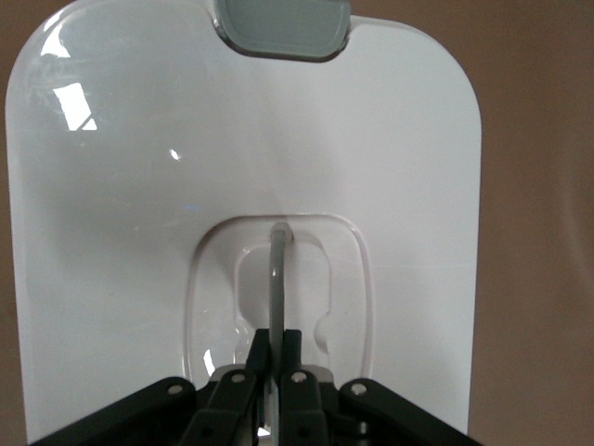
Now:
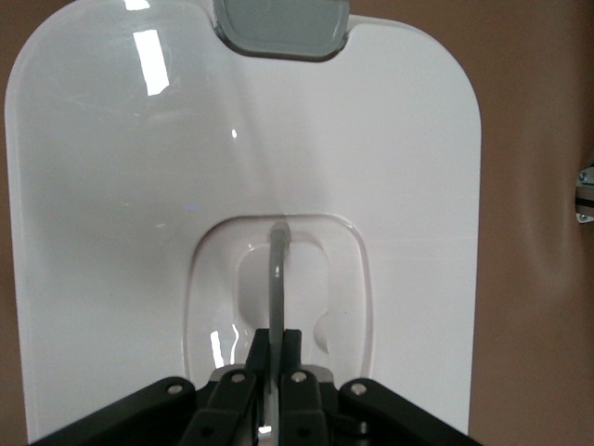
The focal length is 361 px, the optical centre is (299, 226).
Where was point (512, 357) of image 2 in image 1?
[573, 375]
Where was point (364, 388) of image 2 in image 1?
on the gripper
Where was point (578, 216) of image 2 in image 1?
out of view
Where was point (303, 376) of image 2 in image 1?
on the gripper
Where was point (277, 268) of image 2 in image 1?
moved
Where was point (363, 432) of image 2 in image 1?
on the gripper
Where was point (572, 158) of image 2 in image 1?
out of view
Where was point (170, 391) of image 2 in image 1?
on the gripper
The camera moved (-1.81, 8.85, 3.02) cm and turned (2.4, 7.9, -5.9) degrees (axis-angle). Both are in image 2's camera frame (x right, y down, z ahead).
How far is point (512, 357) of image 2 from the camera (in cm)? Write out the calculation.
In image 1: (573, 375)
Lens distortion: small
Corrected for the turn = (573, 375) rotated by (-2.4, -7.9, 5.9) degrees = (490, 403)
Disparity in y = 403 − 357 = 46 px
Pixels from centre = 403 − 226 = 177 px
Depth = (focal length × move down − pixels from centre × move ahead) ÷ disparity = (361 × 8.85 − 177 × 3.02) ÷ 46 = (3194.85 − 534.54) ÷ 46 = 2660.31 ÷ 46 = 57.8 cm
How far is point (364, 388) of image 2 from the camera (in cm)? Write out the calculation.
In image 1: it moves with the camera, so can't triangulate
Depth ≈ 10.9 cm
